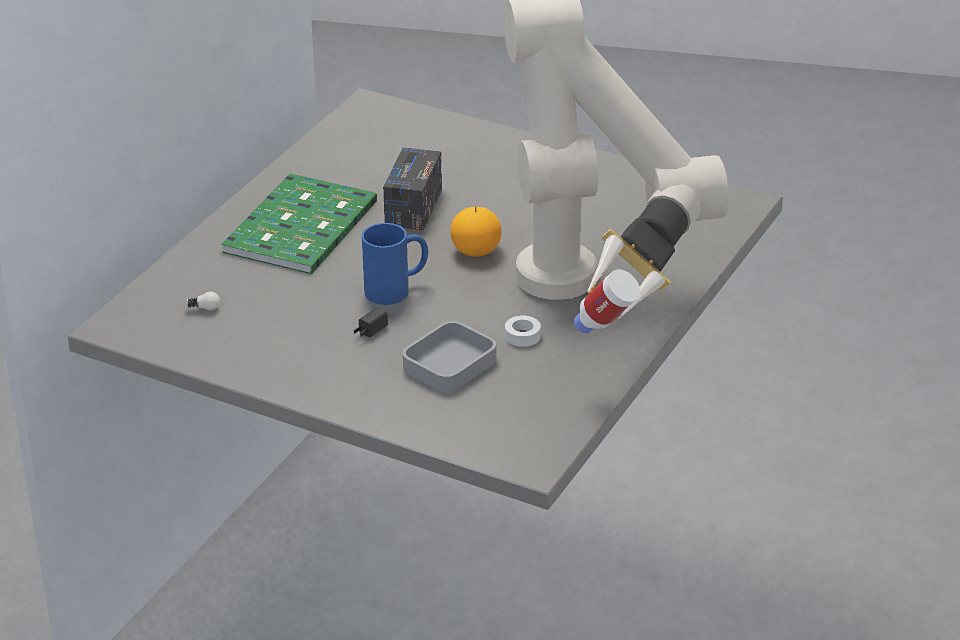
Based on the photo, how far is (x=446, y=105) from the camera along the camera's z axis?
17.475 feet

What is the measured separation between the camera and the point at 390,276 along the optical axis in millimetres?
3269

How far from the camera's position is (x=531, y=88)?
319.8 cm

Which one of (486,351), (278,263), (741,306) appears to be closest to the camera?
(486,351)

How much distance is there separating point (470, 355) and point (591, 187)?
30.7cm

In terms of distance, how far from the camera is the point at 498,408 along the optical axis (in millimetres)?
3083

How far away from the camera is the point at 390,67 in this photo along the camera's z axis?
18.006 feet

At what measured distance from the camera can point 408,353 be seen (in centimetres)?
316.2

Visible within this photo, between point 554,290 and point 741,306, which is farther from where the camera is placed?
point 741,306

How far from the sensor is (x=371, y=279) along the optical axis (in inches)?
129.08

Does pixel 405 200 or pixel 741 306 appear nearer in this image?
pixel 405 200

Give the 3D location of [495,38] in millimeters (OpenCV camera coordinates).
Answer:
(40, -727, 5611)

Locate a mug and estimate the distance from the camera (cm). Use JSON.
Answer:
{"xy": [388, 262], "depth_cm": 325.4}

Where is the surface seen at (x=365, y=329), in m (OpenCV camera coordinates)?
(-0.169, 0.014, 3.215)

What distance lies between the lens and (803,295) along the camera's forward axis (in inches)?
182.66

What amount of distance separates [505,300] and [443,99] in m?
2.12

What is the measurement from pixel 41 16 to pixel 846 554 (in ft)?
5.79

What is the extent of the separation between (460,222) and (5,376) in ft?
4.73
